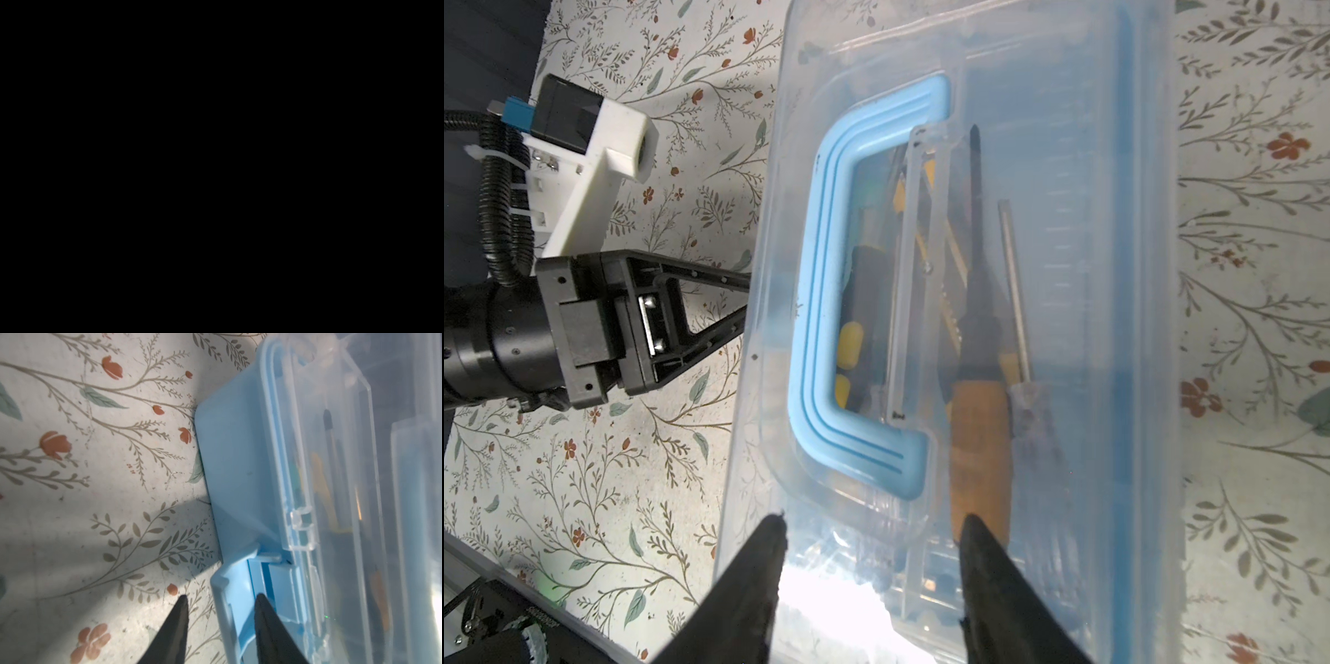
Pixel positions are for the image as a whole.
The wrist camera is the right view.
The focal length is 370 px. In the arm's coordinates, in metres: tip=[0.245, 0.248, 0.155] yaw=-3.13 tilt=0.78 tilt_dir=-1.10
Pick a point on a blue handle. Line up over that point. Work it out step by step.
Blue handle: pixel (814, 322)
Spot straight below the gripper: (966, 462)
Error right in the image ≈ -0.028 m
Error up in the image ≈ 0.058 m
Image right, in the arm's axes = (cos(yaw), sin(yaw)) = (cos(-3.13), sin(-3.13)) = (-1.000, -0.012)
Image up, in the arm's axes = (-sin(yaw), cos(yaw)) = (0.012, -1.000)
Move = error right * image right + error up * image up = -0.028 * (-1.000, -0.012) + 0.058 * (0.012, -1.000) = (0.029, -0.058) m
New position = tip + move = (0.245, 0.248) + (0.029, -0.058) = (0.274, 0.190) m
Distance to move = sqrt(0.029^2 + (-0.058)^2) = 0.065 m
Lined up before moving (within 0.02 m)? 0.065 >= 0.02, so no
